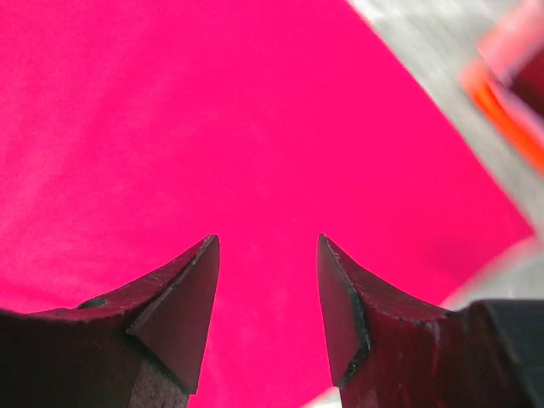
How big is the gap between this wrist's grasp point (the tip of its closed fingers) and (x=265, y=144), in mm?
143

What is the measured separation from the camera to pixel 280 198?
0.920 feet

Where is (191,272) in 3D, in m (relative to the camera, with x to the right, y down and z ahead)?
(-0.027, 0.021, 0.102)

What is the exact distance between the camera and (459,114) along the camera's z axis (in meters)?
0.250

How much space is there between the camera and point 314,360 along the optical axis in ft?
0.974

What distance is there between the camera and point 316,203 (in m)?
0.276

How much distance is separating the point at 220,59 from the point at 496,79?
20.1cm

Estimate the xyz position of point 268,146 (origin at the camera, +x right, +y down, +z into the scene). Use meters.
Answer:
(-0.009, -0.046, 0.276)

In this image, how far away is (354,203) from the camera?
0.891 feet

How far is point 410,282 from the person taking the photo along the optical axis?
27.4 centimetres

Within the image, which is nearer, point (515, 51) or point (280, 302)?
point (515, 51)

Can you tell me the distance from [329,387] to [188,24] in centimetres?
33.5

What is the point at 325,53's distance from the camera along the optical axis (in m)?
0.258

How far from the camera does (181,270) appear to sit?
0.328 feet

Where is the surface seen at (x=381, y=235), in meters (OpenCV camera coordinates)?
(0.084, 0.027, 0.272)

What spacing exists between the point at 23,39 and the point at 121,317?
0.349 meters

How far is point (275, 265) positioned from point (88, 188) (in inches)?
7.33

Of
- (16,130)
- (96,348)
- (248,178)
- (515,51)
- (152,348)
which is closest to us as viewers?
(96,348)

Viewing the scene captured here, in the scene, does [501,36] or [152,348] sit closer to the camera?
[152,348]

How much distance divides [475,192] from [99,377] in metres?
0.272

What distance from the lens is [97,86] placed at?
290mm

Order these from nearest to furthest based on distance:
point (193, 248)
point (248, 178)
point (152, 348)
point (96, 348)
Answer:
point (96, 348) → point (152, 348) → point (193, 248) → point (248, 178)

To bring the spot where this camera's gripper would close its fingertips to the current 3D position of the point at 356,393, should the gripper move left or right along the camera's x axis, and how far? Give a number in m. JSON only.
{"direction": "right", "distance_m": 0.023}

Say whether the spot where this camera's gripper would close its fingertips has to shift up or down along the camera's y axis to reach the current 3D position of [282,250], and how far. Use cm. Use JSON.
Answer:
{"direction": "down", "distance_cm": 2.3}

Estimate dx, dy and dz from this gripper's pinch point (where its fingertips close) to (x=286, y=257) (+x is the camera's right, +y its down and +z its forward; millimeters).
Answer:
(12, 29, 138)

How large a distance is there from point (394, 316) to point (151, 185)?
0.894 ft

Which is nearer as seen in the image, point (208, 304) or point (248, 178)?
point (208, 304)
